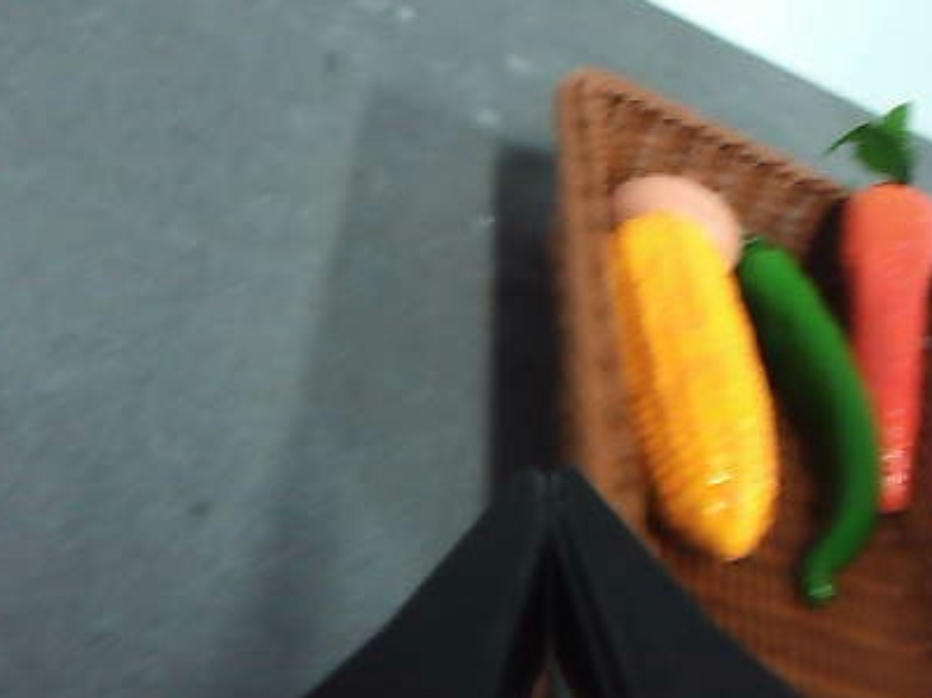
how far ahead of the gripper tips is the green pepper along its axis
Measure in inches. 10.4
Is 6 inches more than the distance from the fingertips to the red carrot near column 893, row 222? Nope.
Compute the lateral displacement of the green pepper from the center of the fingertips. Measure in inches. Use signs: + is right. +3.8
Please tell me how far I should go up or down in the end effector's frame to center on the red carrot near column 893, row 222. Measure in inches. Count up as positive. -3.0
